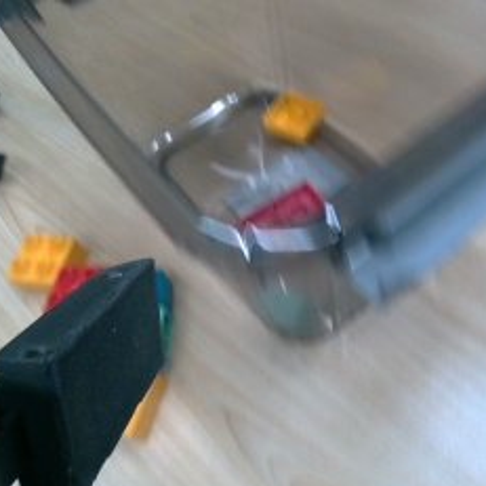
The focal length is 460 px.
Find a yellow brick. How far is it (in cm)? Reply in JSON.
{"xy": [291, 118], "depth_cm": 31.2}
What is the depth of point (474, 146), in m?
0.153
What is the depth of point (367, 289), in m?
0.138
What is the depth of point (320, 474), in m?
0.209
